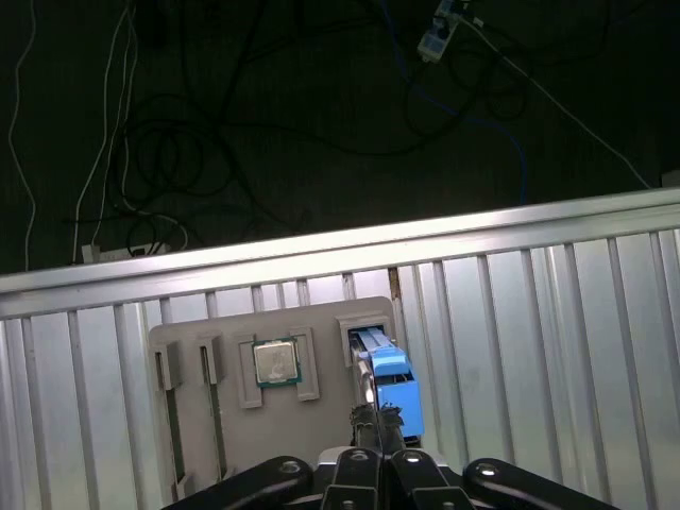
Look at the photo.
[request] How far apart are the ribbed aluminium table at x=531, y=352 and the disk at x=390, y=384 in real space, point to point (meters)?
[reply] Roughly 0.217 m.
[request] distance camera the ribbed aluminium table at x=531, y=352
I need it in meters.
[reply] Roughly 0.368 m.
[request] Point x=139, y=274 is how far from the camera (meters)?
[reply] Roughly 0.360 m.
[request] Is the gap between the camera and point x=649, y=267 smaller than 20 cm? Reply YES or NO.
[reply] NO.
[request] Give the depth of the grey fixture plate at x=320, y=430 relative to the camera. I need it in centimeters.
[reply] Roughly 35.1 cm.
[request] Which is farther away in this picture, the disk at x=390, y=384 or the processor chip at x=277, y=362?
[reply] The processor chip.
